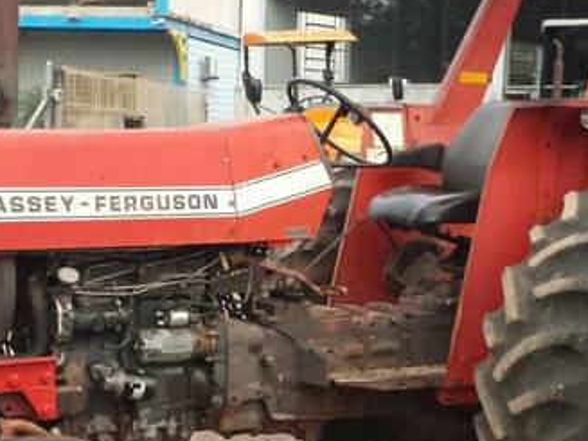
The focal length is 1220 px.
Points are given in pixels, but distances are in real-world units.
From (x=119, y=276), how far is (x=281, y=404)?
0.64 metres

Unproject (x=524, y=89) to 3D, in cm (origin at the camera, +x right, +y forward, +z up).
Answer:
(275, 1475, 156)

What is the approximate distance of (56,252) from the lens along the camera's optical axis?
11.0 feet

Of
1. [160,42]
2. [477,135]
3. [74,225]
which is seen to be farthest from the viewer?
[160,42]

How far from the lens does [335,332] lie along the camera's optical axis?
3789 millimetres

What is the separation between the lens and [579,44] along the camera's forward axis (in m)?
8.61

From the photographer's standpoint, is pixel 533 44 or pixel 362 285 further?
pixel 533 44

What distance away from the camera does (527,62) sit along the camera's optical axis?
15.8 metres

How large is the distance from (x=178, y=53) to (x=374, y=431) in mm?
18362

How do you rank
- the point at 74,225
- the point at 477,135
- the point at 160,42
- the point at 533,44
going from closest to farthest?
the point at 74,225, the point at 477,135, the point at 533,44, the point at 160,42

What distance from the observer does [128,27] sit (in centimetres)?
2205

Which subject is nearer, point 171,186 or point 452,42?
point 171,186

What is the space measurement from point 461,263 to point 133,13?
1832 centimetres

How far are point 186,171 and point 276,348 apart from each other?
62 centimetres

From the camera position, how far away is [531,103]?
3.81 meters

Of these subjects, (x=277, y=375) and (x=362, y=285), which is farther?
(x=362, y=285)

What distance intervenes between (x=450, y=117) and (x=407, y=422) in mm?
1221

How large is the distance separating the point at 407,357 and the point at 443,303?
0.81 ft

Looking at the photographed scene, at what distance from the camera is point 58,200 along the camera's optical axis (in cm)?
328

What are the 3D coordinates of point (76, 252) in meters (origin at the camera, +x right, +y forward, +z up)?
(-0.61, 3.39, -0.09)

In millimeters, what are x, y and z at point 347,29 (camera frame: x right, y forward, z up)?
(779, 17927, 2747)

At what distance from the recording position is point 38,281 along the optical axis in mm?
3353

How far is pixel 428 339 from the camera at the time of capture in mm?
3910
